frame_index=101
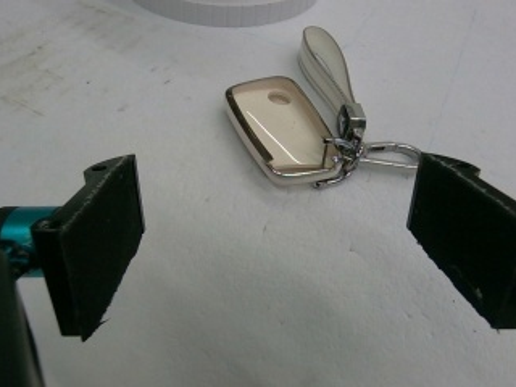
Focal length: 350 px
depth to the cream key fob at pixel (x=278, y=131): 17 cm
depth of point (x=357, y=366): 12 cm
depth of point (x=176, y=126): 18 cm
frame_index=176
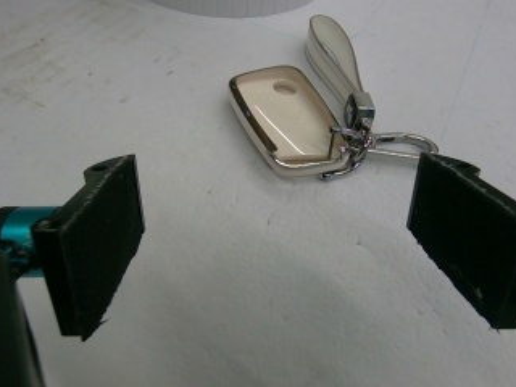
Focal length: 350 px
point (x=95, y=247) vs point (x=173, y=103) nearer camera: point (x=95, y=247)
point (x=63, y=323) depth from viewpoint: 7 cm
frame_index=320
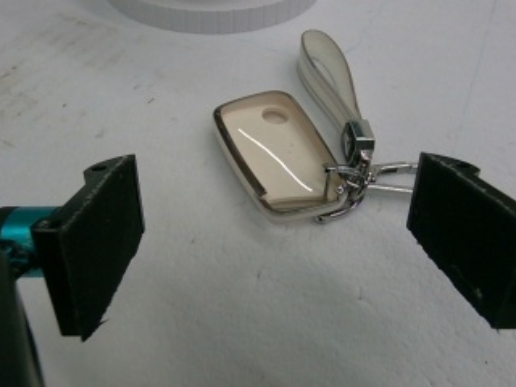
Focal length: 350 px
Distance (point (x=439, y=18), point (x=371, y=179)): 17 cm
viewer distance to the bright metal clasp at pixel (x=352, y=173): 14 cm
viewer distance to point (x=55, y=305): 7 cm
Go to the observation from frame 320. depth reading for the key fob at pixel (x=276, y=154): 15 cm
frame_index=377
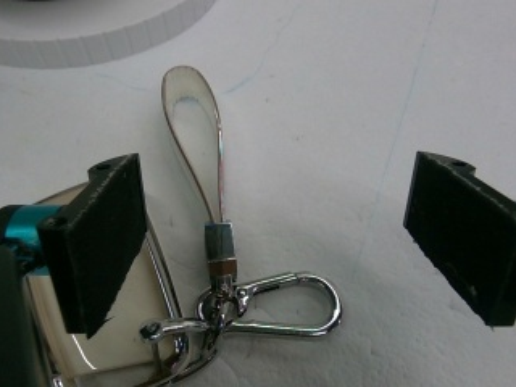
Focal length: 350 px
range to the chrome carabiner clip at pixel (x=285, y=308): 11 cm
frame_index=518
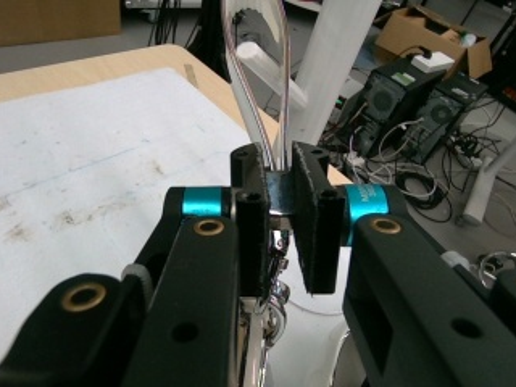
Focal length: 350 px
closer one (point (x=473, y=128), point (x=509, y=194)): point (x=509, y=194)
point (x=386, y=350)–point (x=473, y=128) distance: 219 cm
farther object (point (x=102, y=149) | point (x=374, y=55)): point (x=374, y=55)
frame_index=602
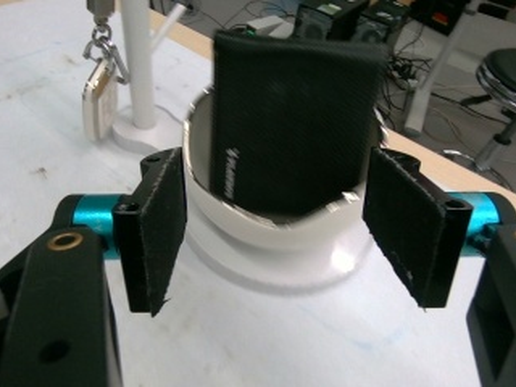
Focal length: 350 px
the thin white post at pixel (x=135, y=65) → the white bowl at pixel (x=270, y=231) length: 18 cm
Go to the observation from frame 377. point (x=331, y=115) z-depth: 16 cm
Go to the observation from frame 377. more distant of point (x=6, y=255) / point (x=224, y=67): point (x=224, y=67)
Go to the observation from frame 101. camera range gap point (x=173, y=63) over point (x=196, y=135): 3 cm
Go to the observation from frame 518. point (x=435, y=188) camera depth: 149 cm
